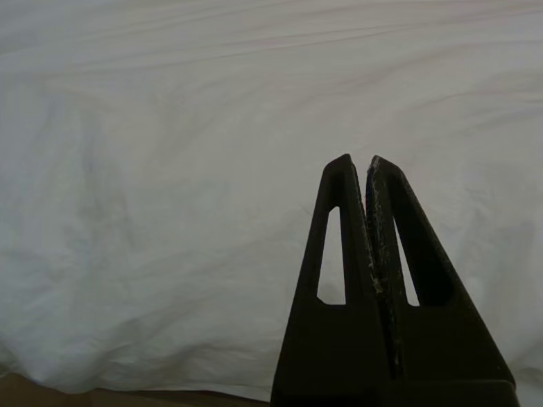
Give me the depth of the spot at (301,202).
31.5 centimeters
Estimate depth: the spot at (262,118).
36.3 centimeters
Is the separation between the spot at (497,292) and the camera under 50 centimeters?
yes
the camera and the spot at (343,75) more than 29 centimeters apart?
yes
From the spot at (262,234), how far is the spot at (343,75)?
16.7 centimeters
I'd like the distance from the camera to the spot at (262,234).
31.7 centimeters
